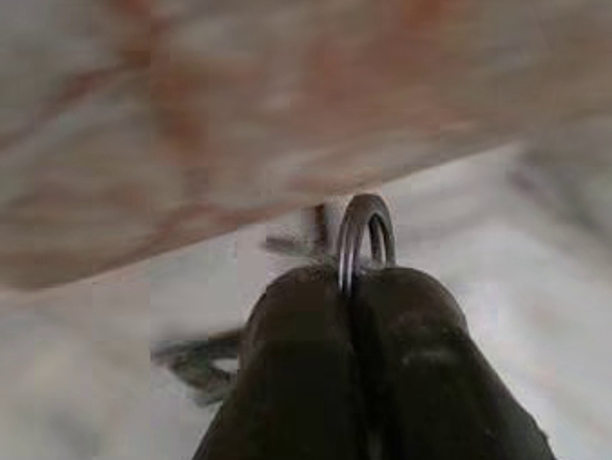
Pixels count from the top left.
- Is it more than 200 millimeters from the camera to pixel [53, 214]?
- yep
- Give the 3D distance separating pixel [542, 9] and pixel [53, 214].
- roughly 265 millimeters
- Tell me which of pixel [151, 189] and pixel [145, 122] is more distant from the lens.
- pixel [151, 189]
